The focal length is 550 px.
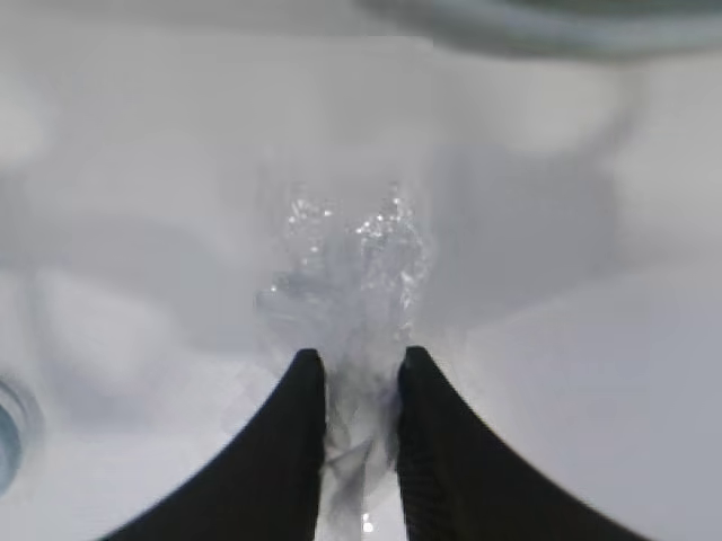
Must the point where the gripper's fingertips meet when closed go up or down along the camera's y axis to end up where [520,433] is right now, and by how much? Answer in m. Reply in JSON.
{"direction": "down", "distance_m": 0.022}

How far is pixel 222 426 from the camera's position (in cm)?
14.5

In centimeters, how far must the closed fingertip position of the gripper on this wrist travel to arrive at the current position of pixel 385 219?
3.5

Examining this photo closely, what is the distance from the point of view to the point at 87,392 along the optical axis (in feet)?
0.473

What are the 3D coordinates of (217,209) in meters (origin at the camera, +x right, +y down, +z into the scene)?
(-0.035, -0.009, 0.131)

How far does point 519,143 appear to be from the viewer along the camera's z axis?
0.126 meters

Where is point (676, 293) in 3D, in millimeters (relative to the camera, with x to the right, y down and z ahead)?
(75, 11, 133)

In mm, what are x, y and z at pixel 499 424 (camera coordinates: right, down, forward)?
(35, 45, 143)

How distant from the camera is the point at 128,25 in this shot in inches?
4.85

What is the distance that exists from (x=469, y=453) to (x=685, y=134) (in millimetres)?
91

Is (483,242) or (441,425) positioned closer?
(441,425)

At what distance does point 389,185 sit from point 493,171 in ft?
0.079

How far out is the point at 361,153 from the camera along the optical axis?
12.7 centimetres

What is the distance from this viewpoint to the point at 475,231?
0.429 ft

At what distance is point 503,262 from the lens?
13.2 cm

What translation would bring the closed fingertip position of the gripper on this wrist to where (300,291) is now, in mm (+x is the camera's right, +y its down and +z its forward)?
(-15, -15, 18)

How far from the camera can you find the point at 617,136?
4.91 inches

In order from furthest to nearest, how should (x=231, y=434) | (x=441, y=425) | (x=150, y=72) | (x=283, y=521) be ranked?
(x=231, y=434)
(x=150, y=72)
(x=441, y=425)
(x=283, y=521)

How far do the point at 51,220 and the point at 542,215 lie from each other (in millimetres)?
117

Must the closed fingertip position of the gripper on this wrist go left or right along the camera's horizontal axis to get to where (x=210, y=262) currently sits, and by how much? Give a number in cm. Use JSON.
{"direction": "left", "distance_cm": 3.6}

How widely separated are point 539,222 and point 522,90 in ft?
0.099

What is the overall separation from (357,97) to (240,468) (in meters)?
0.082

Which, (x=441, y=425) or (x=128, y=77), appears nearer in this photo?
(x=441, y=425)

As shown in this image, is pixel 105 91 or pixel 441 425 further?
pixel 105 91

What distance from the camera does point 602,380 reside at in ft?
0.455

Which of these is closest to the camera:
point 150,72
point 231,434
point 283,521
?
point 283,521

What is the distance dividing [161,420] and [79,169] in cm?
6.7
